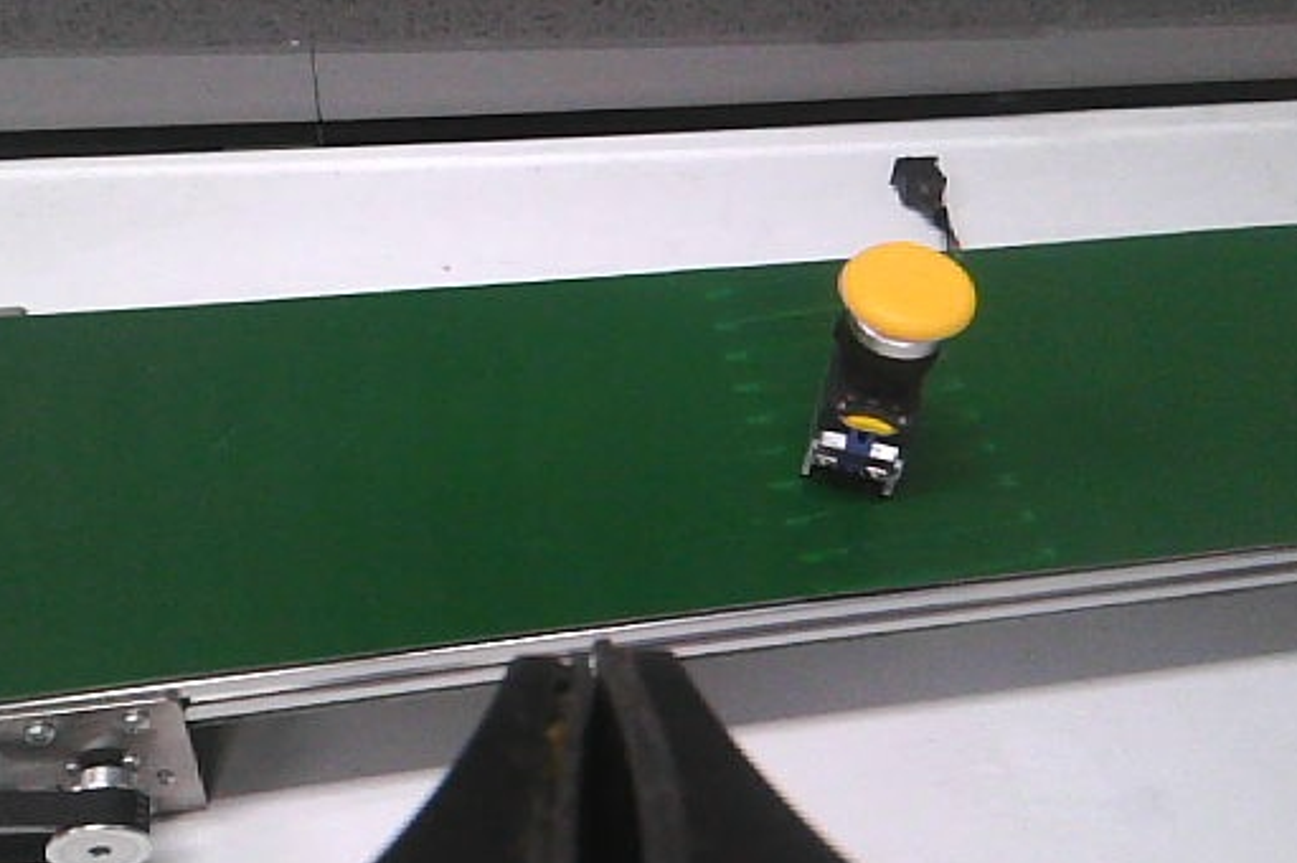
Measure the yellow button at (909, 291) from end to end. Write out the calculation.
Physical size ≈ 3.6 cm
Opposite edges: (841, 291), (975, 291)
Size in pixels = 975 - 841 = 134 px
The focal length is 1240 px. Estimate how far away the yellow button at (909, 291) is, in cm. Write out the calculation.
Distance from the camera = focal length * physical size / size in pixels = 1240 * 3.6 / 134 = 33.3 cm
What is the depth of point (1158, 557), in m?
0.386
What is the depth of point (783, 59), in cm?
61.6
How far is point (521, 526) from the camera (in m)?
0.380
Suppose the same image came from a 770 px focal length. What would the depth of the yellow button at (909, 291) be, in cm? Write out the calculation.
Distance from the camera = focal length * physical size / size in pixels = 770 * 3.6 / 134 = 20.7 cm
